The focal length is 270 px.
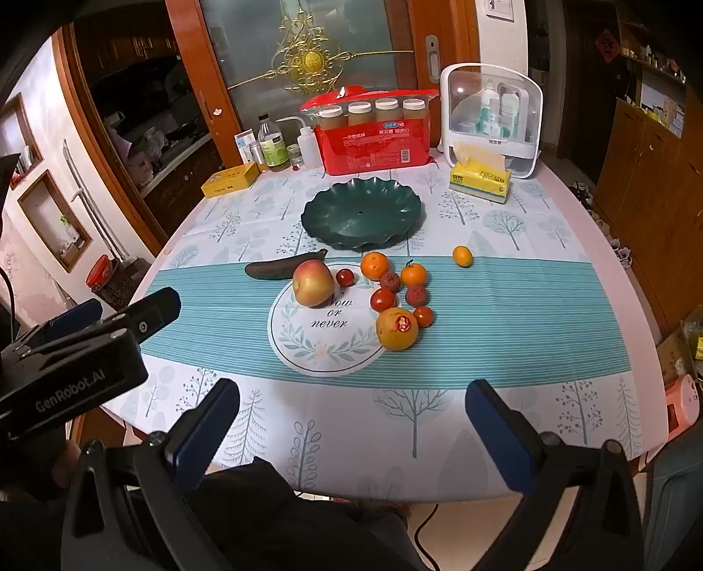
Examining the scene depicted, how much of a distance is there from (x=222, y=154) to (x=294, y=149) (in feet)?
1.124

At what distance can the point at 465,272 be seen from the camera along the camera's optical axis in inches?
15.89

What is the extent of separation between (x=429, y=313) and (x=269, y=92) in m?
0.830

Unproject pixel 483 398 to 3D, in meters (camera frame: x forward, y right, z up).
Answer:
(0.096, 0.053, -0.039)

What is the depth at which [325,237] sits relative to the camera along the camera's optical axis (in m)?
0.488

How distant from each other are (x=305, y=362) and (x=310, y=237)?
26.5 cm

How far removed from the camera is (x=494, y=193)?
0.489 m

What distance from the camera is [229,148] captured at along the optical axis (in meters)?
0.783

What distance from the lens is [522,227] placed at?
446 millimetres

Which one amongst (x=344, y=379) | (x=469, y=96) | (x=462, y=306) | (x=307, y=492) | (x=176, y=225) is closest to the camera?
(x=307, y=492)

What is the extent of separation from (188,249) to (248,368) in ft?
1.378

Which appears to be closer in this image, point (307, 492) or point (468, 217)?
point (307, 492)

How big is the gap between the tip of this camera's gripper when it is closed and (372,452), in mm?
197

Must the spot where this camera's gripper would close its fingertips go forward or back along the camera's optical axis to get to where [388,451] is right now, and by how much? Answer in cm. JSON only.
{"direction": "forward", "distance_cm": 14.0}

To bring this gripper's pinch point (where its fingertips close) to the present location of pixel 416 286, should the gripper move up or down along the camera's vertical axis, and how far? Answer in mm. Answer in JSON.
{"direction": "up", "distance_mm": 59}

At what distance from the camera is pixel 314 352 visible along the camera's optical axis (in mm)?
362

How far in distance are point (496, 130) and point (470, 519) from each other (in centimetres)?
121.7

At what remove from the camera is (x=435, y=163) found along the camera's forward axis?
25.29 inches

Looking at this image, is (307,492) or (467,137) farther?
(467,137)

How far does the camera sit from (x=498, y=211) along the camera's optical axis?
19.02 inches

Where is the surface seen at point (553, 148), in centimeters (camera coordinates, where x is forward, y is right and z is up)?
(197.0, 222.0, 169.9)

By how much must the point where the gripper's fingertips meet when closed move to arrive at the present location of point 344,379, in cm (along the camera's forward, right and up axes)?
(20.3, -1.2, -6.2)

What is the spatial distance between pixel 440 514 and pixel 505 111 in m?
1.267

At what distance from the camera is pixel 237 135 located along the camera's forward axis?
0.721 m

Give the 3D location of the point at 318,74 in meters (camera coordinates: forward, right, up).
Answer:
(0.583, -0.102, 0.680)

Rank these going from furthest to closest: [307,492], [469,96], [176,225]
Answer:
[176,225] > [469,96] > [307,492]

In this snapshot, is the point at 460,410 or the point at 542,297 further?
the point at 542,297
